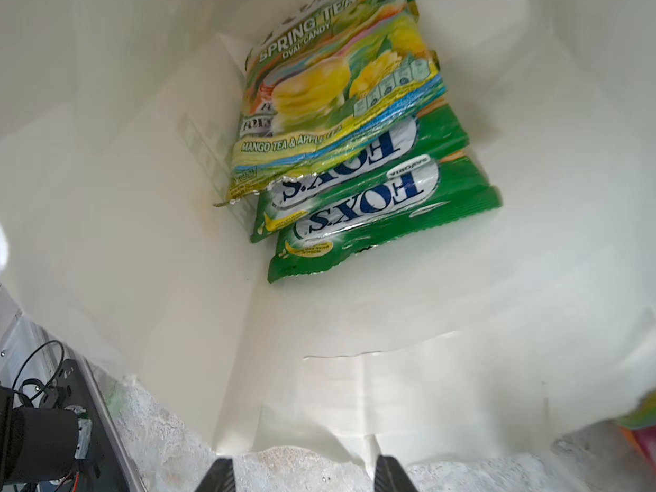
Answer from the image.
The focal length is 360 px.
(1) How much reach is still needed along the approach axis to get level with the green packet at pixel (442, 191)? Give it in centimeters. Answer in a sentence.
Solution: Moving straight along its axis, the tool tip reaches the level of the green packet at pixel (442, 191) after 13.1 centimeters.
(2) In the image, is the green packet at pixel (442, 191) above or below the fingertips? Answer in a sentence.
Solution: In the image, the green packet at pixel (442, 191) is above the fingertips.
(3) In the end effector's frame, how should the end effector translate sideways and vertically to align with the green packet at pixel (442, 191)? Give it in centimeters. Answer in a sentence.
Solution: To center the green packet at pixel (442, 191) on the tool axis, the gripper moves 8.0 centimeters to the right and 3.7 centimeters up.
